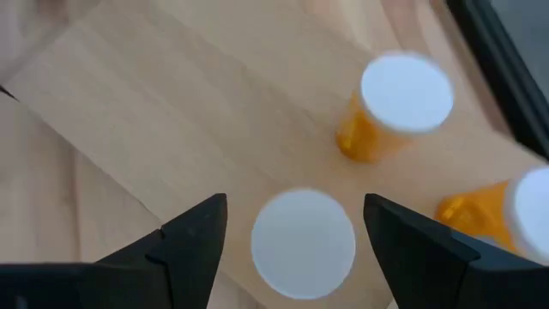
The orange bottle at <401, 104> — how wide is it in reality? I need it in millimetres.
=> The orange bottle at <401, 104>: about 42 mm.
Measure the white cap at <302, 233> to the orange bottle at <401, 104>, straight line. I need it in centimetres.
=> That's roughly 7.8 cm.
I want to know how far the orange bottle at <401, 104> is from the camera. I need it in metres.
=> It's about 0.135 m away.
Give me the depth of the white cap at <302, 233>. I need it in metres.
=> Estimated at 0.119 m.
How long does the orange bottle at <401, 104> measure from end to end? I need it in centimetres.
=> It measures roughly 7.2 cm.
